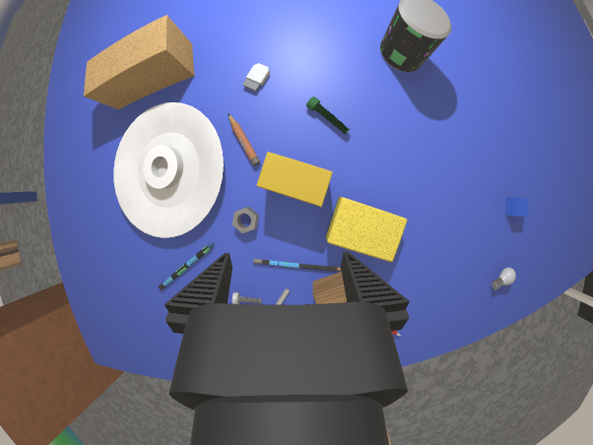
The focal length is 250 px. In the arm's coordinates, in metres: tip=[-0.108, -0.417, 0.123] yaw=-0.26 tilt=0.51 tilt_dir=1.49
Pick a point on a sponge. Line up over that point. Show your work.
Sponge: at (365, 229)
Where the gripper would land: (300, 221)
Gap right in the picture ≈ 0.085 m
Gap up in the picture ≈ -0.005 m
Picture right, in the arm's axes = (cos(yaw), sin(yaw)) = (cos(-0.26), sin(-0.26)) = (0.966, -0.257)
Picture up, in the arm's axes = (-sin(yaw), cos(yaw)) = (0.257, 0.966)
Move = gap right × picture right + gap up × picture up = 0.085 × (0.966, -0.257) + (-0.005) × (0.257, 0.966) = (0.081, -0.027) m
Target = tip + move = (-0.108, -0.417) + (0.081, -0.027) = (-0.027, -0.444) m
Length of the move = √(0.081² + (-0.027)²) = 0.085 m
Lined up to begin with (within 0.02 m)? 0.085 ≥ 0.02, so no
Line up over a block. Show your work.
Block: at (295, 178)
Where the gripper would land: (300, 221)
Gap right in the picture ≈ -0.003 m
Gap up in the picture ≈ 0.057 m
Picture right, in the arm's axes = (cos(yaw), sin(yaw)) = (cos(-0.26), sin(-0.26)) = (0.966, -0.257)
Picture up, in the arm's axes = (-sin(yaw), cos(yaw)) = (0.257, 0.966)
Move = gap right × picture right + gap up × picture up = -0.003 × (0.966, -0.257) + 0.057 × (0.257, 0.966) = (0.012, 0.056) m
Target = tip + move = (-0.108, -0.417) + (0.012, 0.056) = (-0.096, -0.361) m
Length of the move = √(0.012² + 0.056²) = 0.057 m
Lined up to begin with (within 0.02 m)? 0.057 ≥ 0.02, so no
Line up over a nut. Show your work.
Nut: at (240, 224)
Where the gripper would land: (300, 221)
Gap right in the picture ≈ -0.083 m
Gap up in the picture ≈ -0.003 m
Picture right, in the arm's axes = (cos(yaw), sin(yaw)) = (cos(-0.26), sin(-0.26)) = (0.966, -0.257)
Picture up, in the arm's axes = (-sin(yaw), cos(yaw)) = (0.257, 0.966)
Move = gap right × picture right + gap up × picture up = -0.083 × (0.966, -0.257) + (-0.003) × (0.257, 0.966) = (-0.081, 0.018) m
Target = tip + move = (-0.108, -0.417) + (-0.081, 0.018) = (-0.189, -0.399) m
Length of the move = √((-0.081)² + 0.018²) = 0.083 m
Lined up to begin with (within 0.02 m)? 0.083 ≥ 0.02, so no
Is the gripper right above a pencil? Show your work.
Pencil: at (296, 265)
Where the gripper would land: (300, 221)
Gap right in the picture ≈ -0.005 m
Gap up in the picture ≈ -0.061 m
Picture right, in the arm's axes = (cos(yaw), sin(yaw)) = (cos(-0.26), sin(-0.26)) = (0.966, -0.257)
Picture up, in the arm's axes = (-sin(yaw), cos(yaw)) = (0.257, 0.966)
Move = gap right × picture right + gap up × picture up = -0.005 × (0.966, -0.257) + (-0.061) × (0.257, 0.966) = (-0.021, -0.058) m
Target = tip + move = (-0.108, -0.417) + (-0.021, -0.058) = (-0.129, -0.475) m
Length of the move = √((-0.021)² + (-0.058)²) = 0.062 m
Lined up (within 0.02 m)? 0.062 ≥ 0.02, so no
